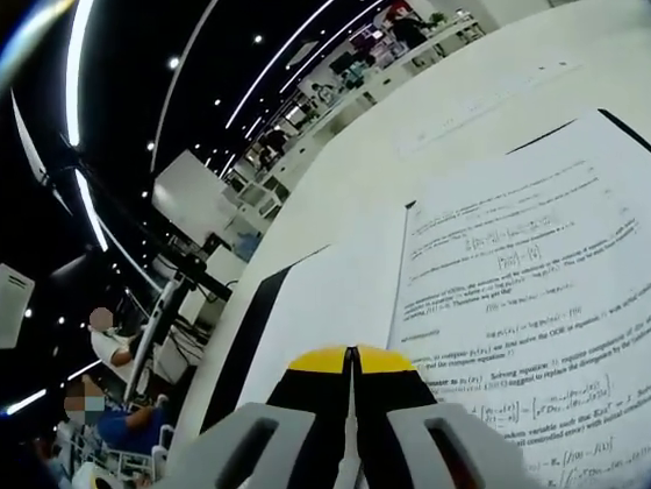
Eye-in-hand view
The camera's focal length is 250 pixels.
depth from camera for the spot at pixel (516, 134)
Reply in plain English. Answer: The camera is separated from the spot at pixel (516, 134) by 14.3 cm.
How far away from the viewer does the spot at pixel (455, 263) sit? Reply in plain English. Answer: Measured from the camera, the spot at pixel (455, 263) is 11.9 cm away.
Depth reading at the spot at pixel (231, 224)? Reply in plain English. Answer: The distance between the camera and the spot at pixel (231, 224) comes out to 417.6 cm.
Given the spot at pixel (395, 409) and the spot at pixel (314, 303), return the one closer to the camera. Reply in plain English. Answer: Comparing the spot at pixel (395, 409) with the spot at pixel (314, 303), the nearer to the camera is the spot at pixel (395, 409).
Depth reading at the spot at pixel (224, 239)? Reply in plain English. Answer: The spot at pixel (224, 239) lies at roughly 448.3 cm from the camera.
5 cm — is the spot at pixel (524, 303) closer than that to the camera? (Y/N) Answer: N
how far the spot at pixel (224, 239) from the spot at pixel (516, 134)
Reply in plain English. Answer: The segment joining the spot at pixel (224, 239) and the spot at pixel (516, 134) has a length of 482.5 cm.
